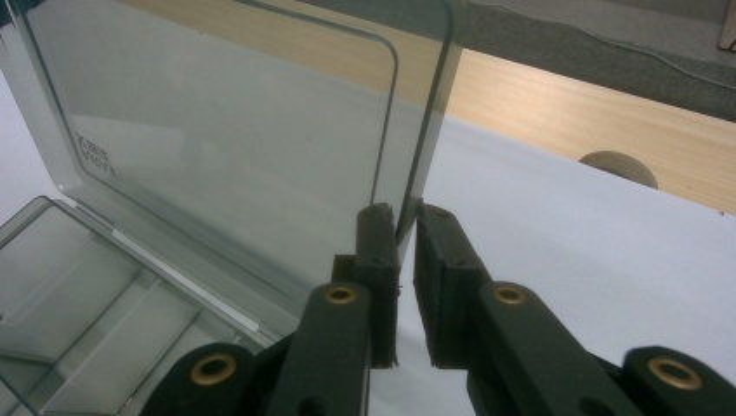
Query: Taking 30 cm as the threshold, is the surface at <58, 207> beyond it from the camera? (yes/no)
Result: no
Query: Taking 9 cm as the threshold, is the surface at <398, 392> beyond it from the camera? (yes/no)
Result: yes
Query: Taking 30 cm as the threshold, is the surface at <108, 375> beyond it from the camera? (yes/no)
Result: no
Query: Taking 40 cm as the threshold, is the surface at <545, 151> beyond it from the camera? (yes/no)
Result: no
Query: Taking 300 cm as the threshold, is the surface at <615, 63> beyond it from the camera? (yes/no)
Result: no
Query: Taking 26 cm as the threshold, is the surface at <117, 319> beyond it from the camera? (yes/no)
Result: no
